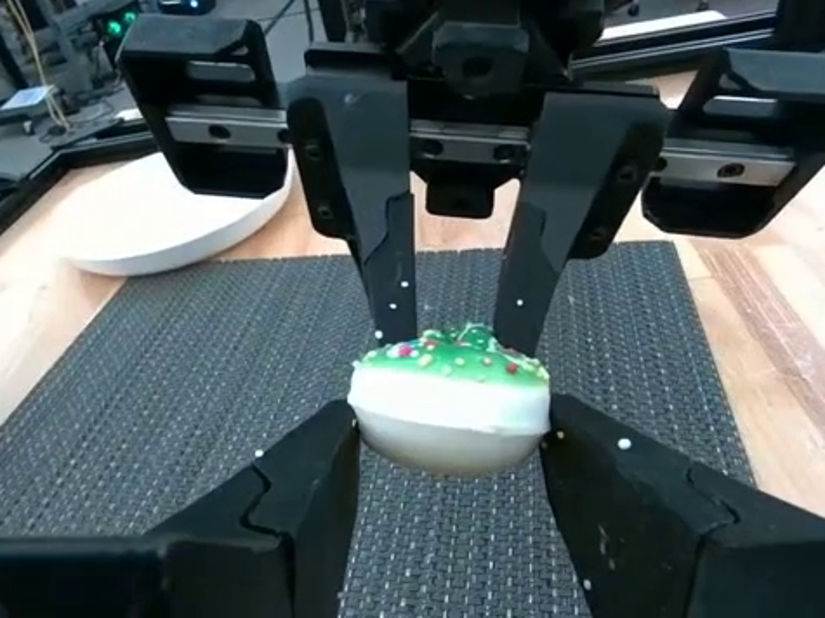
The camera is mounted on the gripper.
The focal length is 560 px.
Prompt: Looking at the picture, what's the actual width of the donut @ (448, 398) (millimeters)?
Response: 35 millimeters

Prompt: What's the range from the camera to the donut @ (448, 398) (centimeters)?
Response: 9.5 centimeters

